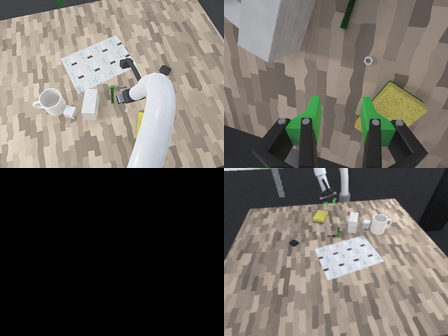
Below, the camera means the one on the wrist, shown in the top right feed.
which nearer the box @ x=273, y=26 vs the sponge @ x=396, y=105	the box
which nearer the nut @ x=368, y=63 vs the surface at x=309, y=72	the nut @ x=368, y=63
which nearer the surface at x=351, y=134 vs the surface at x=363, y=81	the surface at x=363, y=81
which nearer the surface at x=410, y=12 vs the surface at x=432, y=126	the surface at x=410, y=12
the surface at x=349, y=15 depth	7.9 in
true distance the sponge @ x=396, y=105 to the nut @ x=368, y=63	3.2 in
